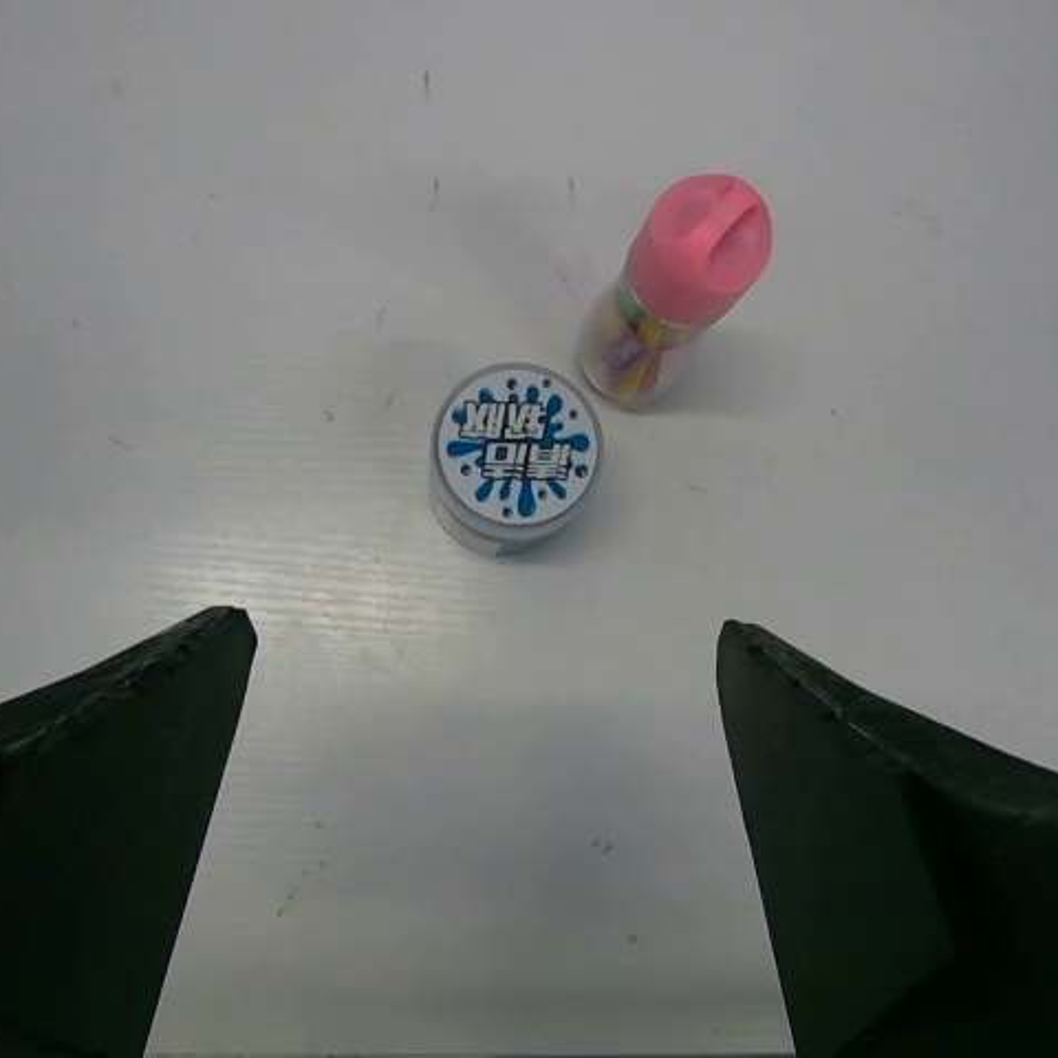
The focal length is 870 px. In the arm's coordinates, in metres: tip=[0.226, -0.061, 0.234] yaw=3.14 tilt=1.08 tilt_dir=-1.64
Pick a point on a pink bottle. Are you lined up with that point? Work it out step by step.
Pink bottle: pixel (702, 243)
Spot straight below the gripper: (435, 676)
Offset right in the picture ≈ 0.074 m
Offset up in the picture ≈ 0.129 m
Picture right, in the arm's axes = (cos(yaw), sin(yaw)) = (cos(3.14), sin(3.14)) = (-1.000, 0.002)
Picture up, in the arm's axes = (-sin(yaw), cos(yaw)) = (-0.002, -1.000)
Move = offset right × picture right + offset up × picture up = 0.074 × (-1.000, 0.002) + 0.129 × (-0.002, -1.000) = (-0.074, -0.129) m
Target = tip + move = (0.226, -0.061) + (-0.074, -0.129) = (0.152, -0.190) m
Distance to move = √((-0.074)² + (-0.129)²) = 0.149 m
Lined up (within 0.02 m)? 0.149 ≥ 0.02, so no
